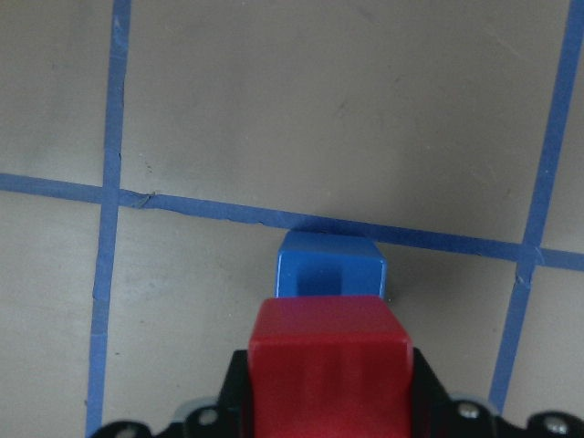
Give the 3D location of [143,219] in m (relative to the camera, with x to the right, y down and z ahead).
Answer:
(-0.086, 0.000, 0.244)

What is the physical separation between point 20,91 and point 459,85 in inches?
9.49

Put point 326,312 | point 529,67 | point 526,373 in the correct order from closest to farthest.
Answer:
point 326,312 → point 529,67 → point 526,373

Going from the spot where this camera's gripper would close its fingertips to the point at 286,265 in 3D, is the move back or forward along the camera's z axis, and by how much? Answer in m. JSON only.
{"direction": "forward", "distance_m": 0.033}

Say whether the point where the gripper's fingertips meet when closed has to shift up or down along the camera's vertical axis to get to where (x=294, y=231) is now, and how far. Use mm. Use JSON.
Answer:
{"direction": "up", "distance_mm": 51}

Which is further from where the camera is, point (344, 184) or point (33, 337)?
point (33, 337)

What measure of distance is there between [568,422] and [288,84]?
7.46 inches

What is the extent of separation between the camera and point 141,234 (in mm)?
245

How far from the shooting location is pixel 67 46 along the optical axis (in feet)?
0.760

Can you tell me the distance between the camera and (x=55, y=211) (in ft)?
0.805

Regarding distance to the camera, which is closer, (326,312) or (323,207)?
(326,312)

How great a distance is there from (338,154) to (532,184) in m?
0.107

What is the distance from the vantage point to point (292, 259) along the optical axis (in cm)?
19.3

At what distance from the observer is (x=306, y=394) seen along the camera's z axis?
131 mm

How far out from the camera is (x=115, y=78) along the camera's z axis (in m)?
0.233

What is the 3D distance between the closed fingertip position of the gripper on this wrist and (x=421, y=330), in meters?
0.105

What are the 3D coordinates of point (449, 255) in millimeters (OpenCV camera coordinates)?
(87, 20, 237)

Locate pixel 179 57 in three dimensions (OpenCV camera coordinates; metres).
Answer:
(-0.062, -0.088, 0.230)

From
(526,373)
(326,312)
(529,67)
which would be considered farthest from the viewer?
(526,373)

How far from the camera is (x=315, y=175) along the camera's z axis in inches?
9.25

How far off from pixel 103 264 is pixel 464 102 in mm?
222

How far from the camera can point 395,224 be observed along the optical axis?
9.31 inches

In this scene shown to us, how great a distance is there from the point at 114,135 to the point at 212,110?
0.057m

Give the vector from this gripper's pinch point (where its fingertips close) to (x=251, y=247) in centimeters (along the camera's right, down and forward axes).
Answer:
(-3.6, -4.1, 8.3)

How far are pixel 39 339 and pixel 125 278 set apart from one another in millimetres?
69

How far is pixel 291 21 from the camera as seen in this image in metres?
0.224

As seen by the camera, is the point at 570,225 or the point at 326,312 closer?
the point at 326,312
